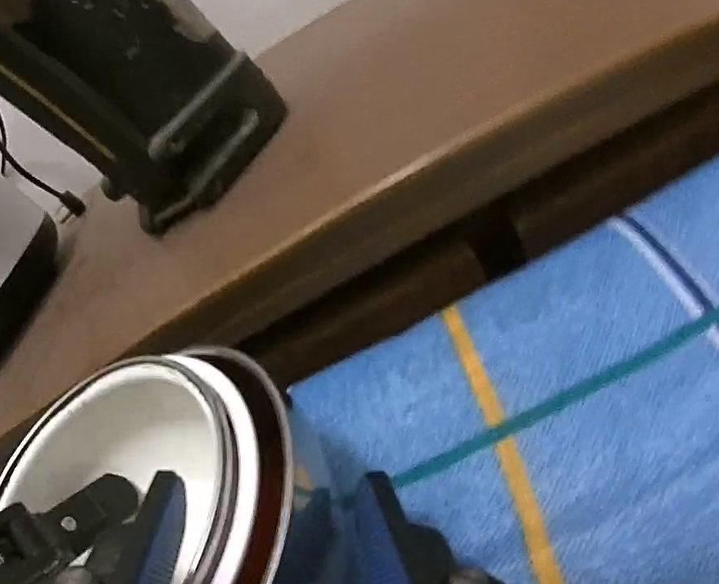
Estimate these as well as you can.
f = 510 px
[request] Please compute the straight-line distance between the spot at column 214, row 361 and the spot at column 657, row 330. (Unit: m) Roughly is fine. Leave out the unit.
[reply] 0.13
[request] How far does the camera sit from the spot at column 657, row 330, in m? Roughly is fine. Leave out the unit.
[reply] 0.14
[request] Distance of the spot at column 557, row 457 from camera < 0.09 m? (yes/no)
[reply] No.
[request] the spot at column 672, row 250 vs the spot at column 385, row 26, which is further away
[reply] spot at column 385, row 26
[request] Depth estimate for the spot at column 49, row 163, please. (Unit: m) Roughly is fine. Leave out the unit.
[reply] 0.51
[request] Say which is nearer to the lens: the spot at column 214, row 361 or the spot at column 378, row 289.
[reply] spot at column 214, row 361
